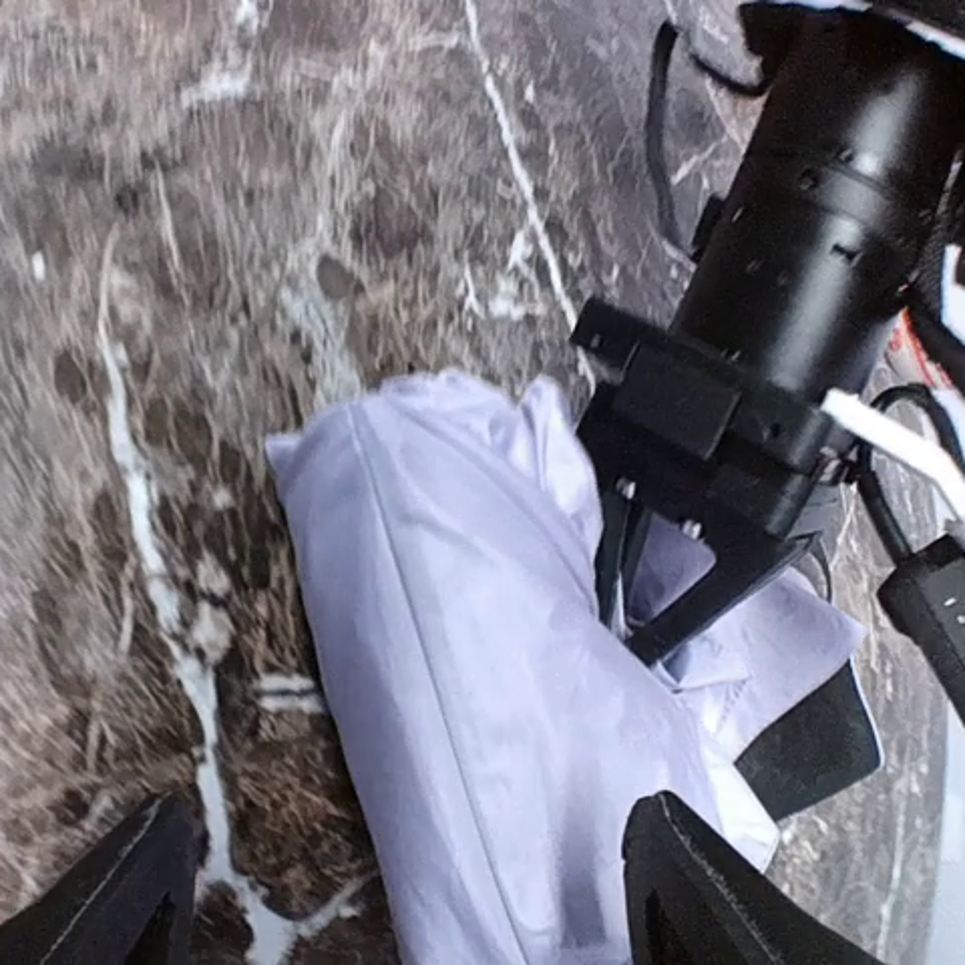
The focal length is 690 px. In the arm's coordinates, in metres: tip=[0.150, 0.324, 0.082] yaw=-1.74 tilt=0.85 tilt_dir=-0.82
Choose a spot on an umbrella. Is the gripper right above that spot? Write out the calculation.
Umbrella: at (467, 662)
Spot straight below the gripper: (227, 747)
Error right in the image ≈ 0.019 m
Error up in the image ≈ 0.026 m
Image right, in the arm's axes = (cos(yaw), sin(yaw)) = (cos(-1.74), sin(-1.74)) = (-0.168, -0.986)
Image up, in the arm's axes = (-sin(yaw), cos(yaw)) = (0.986, -0.168)
Move = error right × image right + error up × image up = 0.019 × (-0.168, -0.986) + 0.026 × (0.986, -0.168) = (0.022, -0.023) m
Goal = tip + move = (0.150, 0.324) + (0.022, -0.023) = (0.172, 0.301) m
Distance to move = √(0.022² + (-0.023)²) = 0.032 m
Lined up (within 0.02 m)? 0.032 ≥ 0.02, so no
